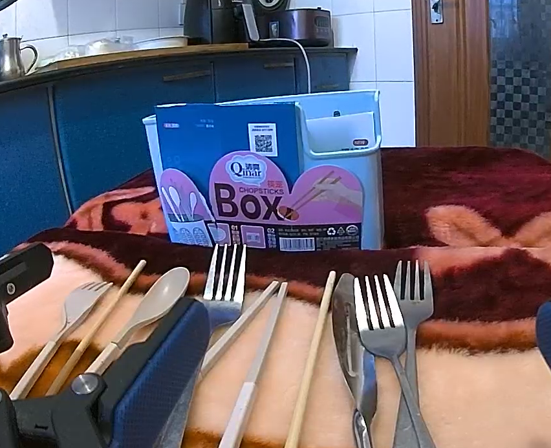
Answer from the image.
Q1. Compare point [255, 202] with point [526, 402]: which one is closer to the camera?
1) point [255, 202]
2) point [526, 402]
A1. 2)

Q2. Can you tell how far point [44, 45] is from the camera?
1) 726 millimetres
2) 1040 millimetres
A2. 2)

Q3. Depth of point [357, 232] from the viewer?
1) 287 millimetres
2) 136 millimetres
A3. 1)

Q4. Looking at this photo, what's the depth of point [487, 21]?
1) 1147 millimetres
2) 815 millimetres
3) 580 millimetres
A4. 1)

Q5. Estimate depth: point [329, 123].
1) 214 millimetres
2) 465 millimetres
3) 684 millimetres
4) 316 millimetres
A5. 4)

